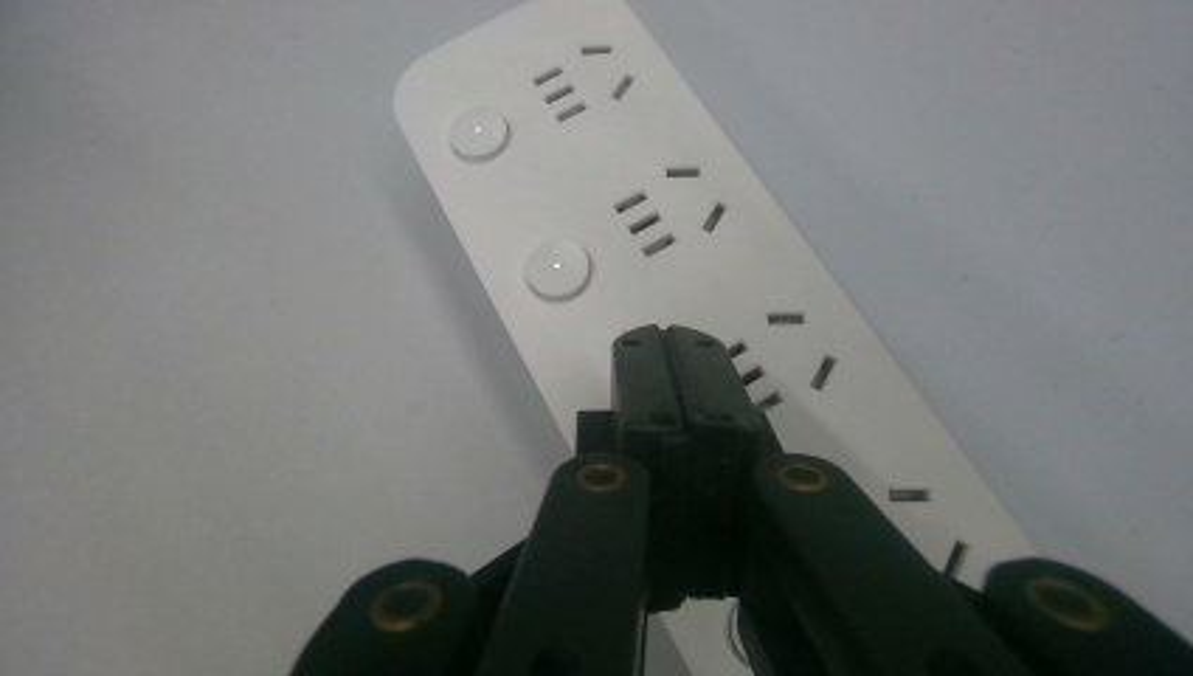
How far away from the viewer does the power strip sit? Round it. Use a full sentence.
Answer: The estimated depth of the power strip from the camera is 14cm.
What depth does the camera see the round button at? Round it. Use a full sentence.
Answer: The round button lies at roughly 13cm from the camera.
